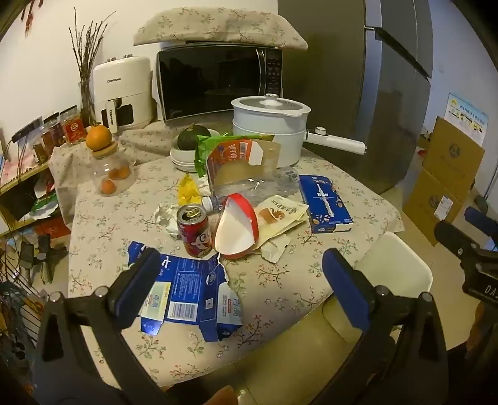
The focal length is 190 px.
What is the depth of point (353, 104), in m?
0.549
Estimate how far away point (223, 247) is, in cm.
31.7
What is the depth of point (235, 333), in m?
0.216
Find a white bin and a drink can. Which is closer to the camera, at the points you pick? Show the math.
White bin: at (391, 264), depth ≈ 40.8 cm
Drink can: at (192, 221), depth ≈ 28.1 cm
Compare the depths: 28.1 < 40.8
Closer: drink can
